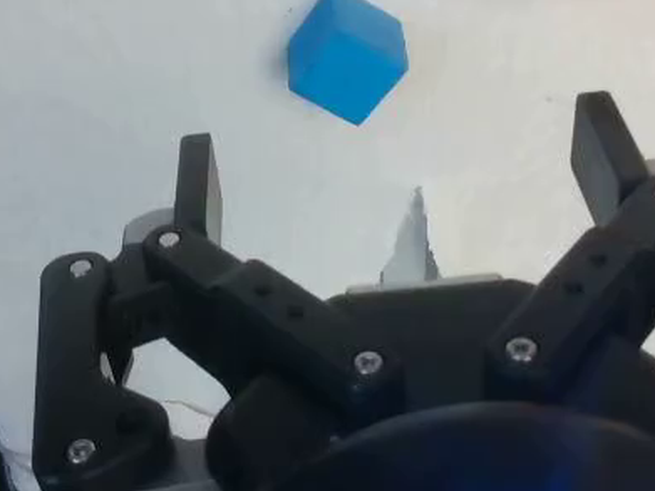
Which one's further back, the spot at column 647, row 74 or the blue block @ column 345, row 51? spot at column 647, row 74
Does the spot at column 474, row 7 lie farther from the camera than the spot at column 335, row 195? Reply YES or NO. NO
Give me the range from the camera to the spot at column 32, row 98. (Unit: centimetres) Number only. 63.9
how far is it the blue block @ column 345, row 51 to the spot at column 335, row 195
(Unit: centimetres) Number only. 16.2
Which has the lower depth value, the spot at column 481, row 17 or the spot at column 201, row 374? spot at column 481, row 17
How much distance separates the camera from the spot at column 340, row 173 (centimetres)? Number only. 69.1
